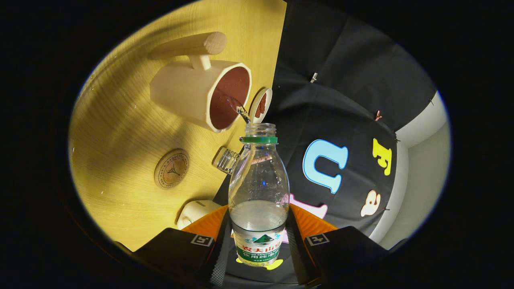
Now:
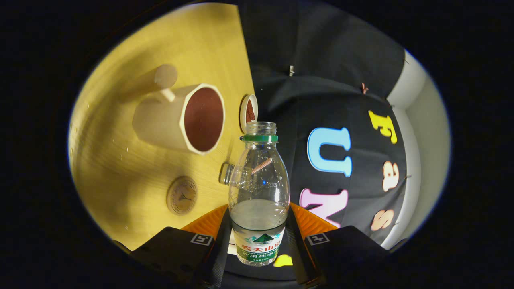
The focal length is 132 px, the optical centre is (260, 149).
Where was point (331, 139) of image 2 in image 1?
[329, 154]
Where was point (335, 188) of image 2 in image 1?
[317, 201]
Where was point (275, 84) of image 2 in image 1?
[293, 86]
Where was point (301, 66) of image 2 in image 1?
[326, 76]
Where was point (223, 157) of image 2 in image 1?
[224, 140]
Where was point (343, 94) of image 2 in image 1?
[355, 115]
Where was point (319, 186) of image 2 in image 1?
[304, 195]
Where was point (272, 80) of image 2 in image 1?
[292, 81]
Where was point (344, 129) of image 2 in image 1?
[345, 148]
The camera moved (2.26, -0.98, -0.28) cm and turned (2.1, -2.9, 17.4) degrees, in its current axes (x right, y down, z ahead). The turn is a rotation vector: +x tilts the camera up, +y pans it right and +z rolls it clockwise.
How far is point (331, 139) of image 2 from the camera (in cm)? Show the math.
Same point in image 1: (329, 154)
Lens distortion: too large to triangulate
Depth by eye: about 70.7 cm
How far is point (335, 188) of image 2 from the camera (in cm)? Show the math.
Same point in image 1: (317, 201)
Lens distortion: too large to triangulate
Depth by eye: about 59.7 cm
